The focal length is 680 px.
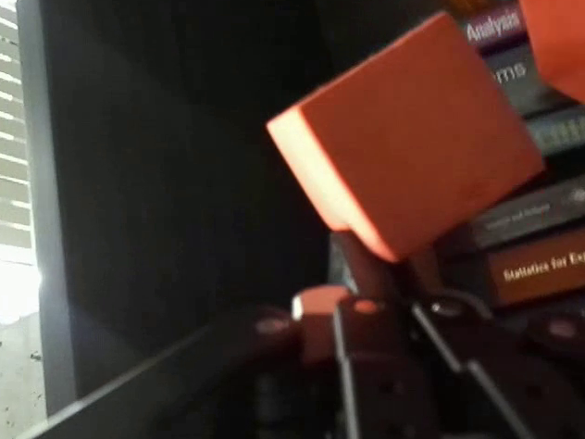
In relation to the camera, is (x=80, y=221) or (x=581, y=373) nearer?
(x=581, y=373)

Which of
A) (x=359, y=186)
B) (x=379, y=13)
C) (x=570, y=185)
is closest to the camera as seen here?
(x=359, y=186)

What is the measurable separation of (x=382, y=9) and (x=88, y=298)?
0.45 metres

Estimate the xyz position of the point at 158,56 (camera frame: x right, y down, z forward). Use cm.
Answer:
(-8.9, -10.9, 44.3)

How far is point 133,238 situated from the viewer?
0.36 metres

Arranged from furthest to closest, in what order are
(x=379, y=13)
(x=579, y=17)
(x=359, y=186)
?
1. (x=379, y=13)
2. (x=579, y=17)
3. (x=359, y=186)

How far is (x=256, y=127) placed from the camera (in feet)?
1.69

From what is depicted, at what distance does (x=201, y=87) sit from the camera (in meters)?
0.47

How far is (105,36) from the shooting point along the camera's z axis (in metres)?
0.41

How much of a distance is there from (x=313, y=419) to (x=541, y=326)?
0.04m

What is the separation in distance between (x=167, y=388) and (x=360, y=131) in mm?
71

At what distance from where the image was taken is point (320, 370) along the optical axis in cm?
12.3

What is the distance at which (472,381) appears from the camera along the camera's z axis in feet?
0.35

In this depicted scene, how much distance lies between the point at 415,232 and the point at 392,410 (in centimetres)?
6.0

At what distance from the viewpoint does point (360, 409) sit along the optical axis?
9.2 cm

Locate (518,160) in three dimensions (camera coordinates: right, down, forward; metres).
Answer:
(0.048, -0.013, 0.149)

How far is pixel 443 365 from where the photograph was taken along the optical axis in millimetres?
118

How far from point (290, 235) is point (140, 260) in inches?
6.15

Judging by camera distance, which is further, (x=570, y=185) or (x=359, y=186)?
(x=570, y=185)

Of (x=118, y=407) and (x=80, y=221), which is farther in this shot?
(x=80, y=221)

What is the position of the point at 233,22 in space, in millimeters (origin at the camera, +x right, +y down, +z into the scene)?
(-48, -161, 548)

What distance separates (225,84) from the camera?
50.1 cm

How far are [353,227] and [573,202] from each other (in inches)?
10.74
